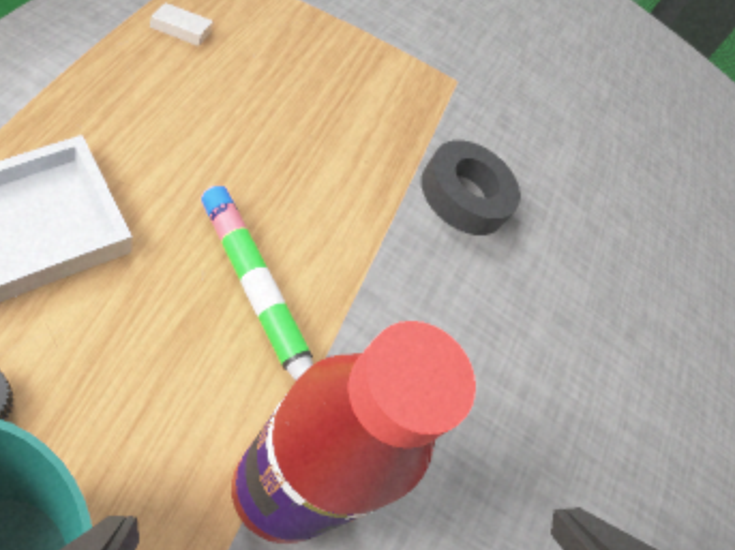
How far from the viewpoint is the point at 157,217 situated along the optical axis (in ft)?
1.039

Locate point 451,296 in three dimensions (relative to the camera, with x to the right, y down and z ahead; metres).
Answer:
(0.049, 0.012, 0.358)

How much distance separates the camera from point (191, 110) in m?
0.364

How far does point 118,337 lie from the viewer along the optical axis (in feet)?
0.905

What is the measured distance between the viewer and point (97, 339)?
27.1cm

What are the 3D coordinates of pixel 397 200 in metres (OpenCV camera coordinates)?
(0.019, -0.046, 0.382)

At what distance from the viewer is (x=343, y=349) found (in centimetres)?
31.6

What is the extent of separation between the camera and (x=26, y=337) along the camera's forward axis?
0.849 feet

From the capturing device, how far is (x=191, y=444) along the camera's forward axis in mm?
263

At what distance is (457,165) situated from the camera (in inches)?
15.72
